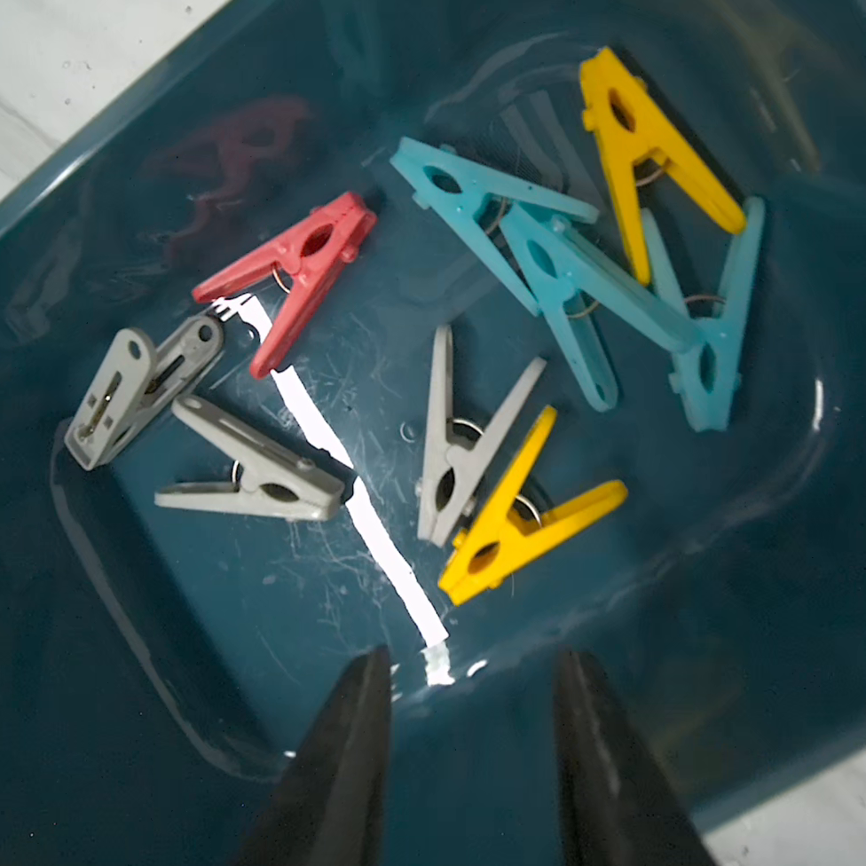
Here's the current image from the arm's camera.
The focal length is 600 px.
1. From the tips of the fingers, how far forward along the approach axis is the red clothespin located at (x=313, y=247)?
Along the tool axis, the red clothespin located at (x=313, y=247) sits beyond the tool tip by 4.0 in.
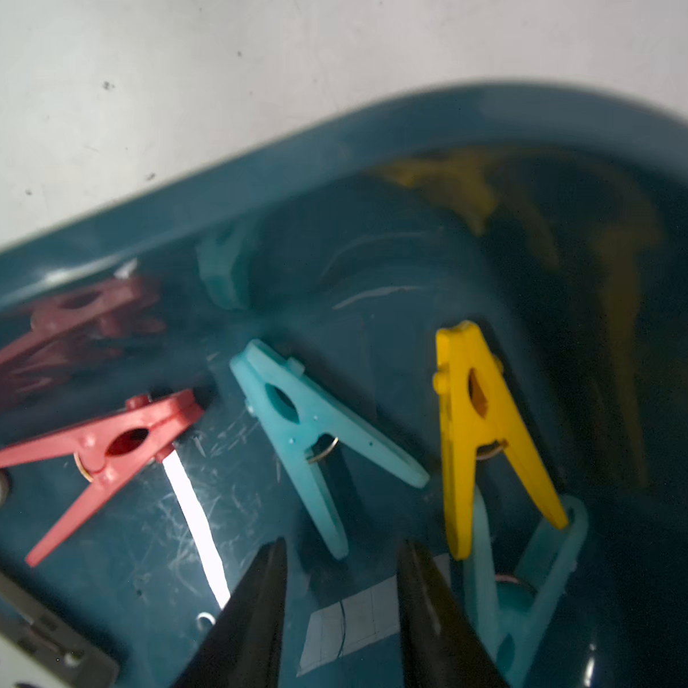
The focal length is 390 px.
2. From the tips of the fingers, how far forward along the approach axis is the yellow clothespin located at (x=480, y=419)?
Along the tool axis, the yellow clothespin located at (x=480, y=419) sits beyond the tool tip by 0.7 in.
